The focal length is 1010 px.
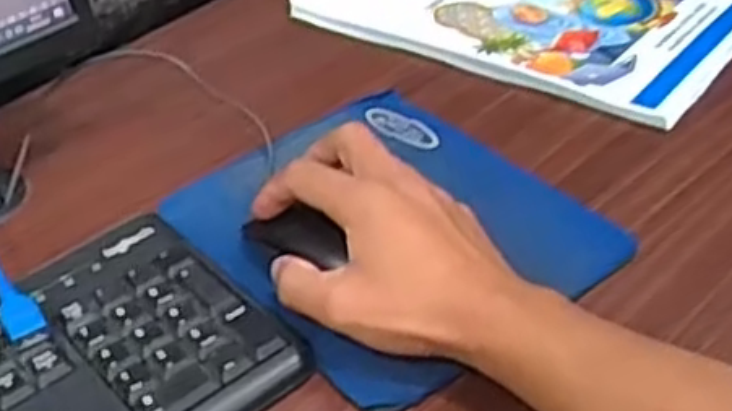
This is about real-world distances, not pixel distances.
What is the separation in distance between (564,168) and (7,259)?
0.33 m

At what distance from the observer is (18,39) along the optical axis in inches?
22.42

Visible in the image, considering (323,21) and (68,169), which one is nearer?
(68,169)

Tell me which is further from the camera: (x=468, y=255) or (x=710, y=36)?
(x=710, y=36)

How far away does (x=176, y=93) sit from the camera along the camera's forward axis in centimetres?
64.5

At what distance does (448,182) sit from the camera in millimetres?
599

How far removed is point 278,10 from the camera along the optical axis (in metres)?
0.77

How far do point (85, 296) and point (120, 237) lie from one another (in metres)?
0.05

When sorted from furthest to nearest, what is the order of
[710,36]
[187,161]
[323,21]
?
[323,21] → [710,36] → [187,161]

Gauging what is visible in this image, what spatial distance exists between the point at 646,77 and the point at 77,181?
1.164 feet

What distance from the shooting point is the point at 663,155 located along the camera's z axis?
0.59 metres

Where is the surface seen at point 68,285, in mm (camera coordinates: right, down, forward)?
(-150, 40, 506)

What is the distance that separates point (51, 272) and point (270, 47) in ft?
0.94

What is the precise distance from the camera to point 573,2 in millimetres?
720

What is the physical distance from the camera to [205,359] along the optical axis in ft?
1.51

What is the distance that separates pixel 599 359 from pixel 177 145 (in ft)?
1.04

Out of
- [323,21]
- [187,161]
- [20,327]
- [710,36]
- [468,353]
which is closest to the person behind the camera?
[468,353]

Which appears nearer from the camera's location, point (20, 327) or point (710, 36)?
point (20, 327)

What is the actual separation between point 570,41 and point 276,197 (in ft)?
0.91

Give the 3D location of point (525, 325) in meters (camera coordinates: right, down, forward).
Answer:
(0.066, 0.050, 0.421)

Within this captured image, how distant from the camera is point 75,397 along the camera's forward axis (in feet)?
1.48

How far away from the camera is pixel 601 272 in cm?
52.3

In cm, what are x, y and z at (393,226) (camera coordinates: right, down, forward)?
(1.2, 1.0, 45.7)
